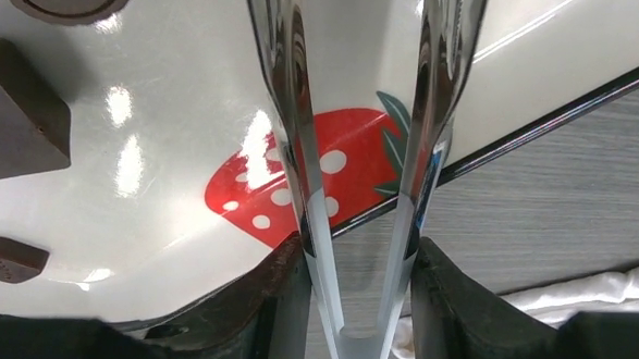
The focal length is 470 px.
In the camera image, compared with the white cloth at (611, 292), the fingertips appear higher.
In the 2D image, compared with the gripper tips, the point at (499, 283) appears lower.
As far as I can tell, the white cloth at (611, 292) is 25.3 cm from the camera.
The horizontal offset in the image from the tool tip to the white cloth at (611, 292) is 13.6 cm right.
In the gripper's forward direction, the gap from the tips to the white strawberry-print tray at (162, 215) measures 0.8 cm.
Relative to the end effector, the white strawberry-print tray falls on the left.
